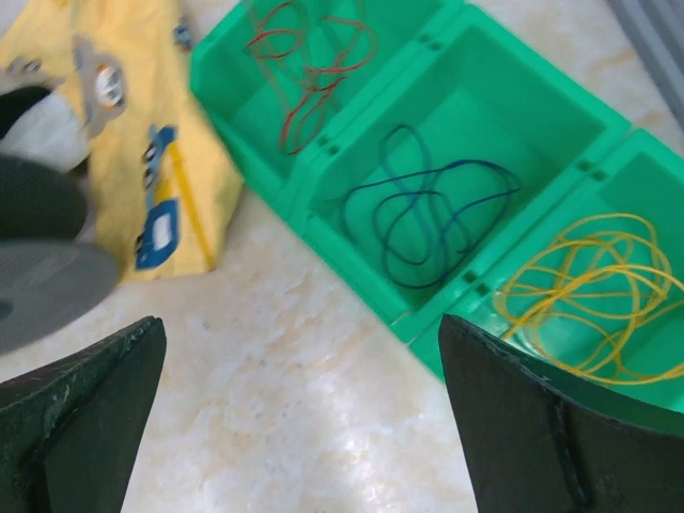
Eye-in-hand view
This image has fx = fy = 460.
Does the spot at <487, 360> fall at a range of less than 6 cm from the camera? Write 1 for yes and 0 for no. 0
What's the camera depth reading for the spot at <335, 87>? 36.8 cm.
From the camera, how far is the spot at <602, 46>? 35.1 cm.
